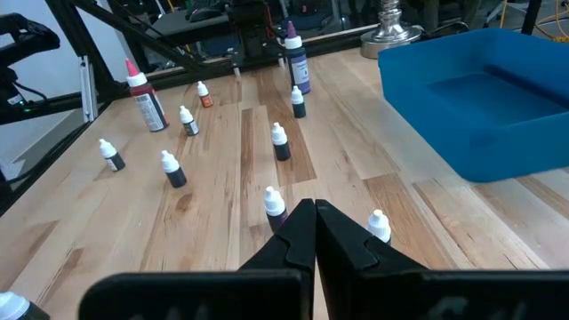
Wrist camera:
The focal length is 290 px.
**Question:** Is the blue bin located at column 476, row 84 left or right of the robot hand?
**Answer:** right

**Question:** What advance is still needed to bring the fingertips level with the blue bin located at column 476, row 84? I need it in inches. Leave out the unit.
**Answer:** 13.6

